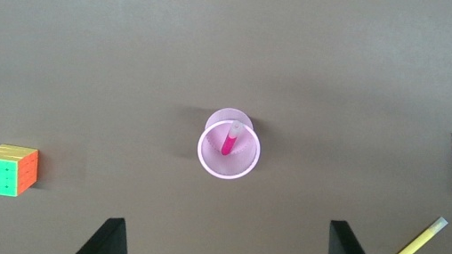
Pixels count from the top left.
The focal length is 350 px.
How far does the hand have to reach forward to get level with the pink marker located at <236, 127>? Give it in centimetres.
32.4 cm in the pointing direction.

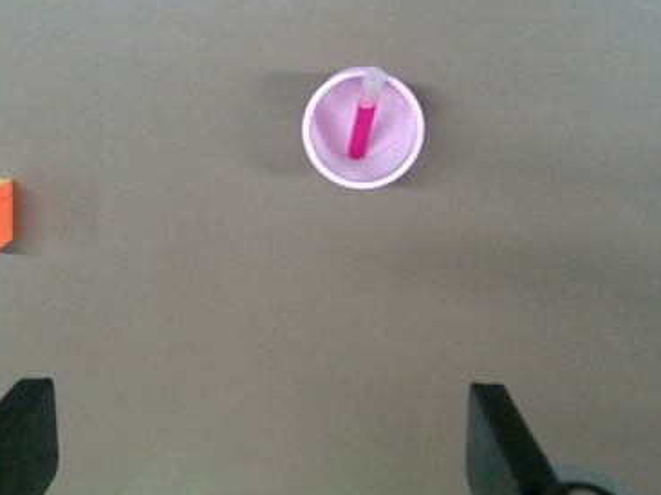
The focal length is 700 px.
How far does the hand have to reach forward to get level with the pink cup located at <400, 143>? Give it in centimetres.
42.2 cm in the pointing direction.

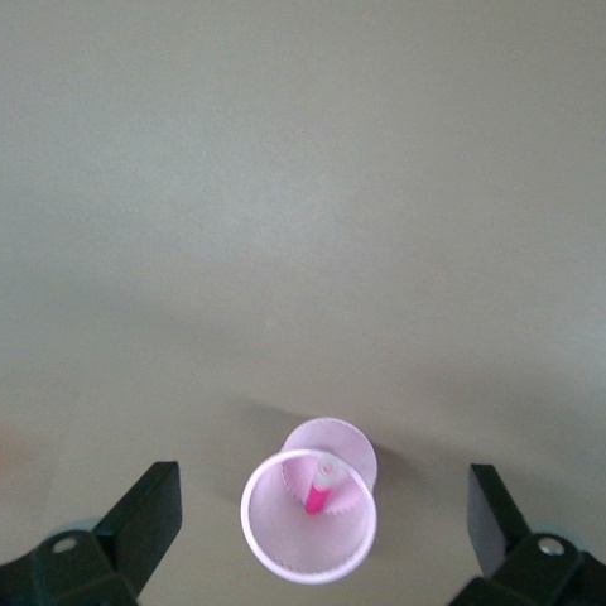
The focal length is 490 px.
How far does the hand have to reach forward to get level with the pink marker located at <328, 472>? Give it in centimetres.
14.8 cm in the pointing direction.

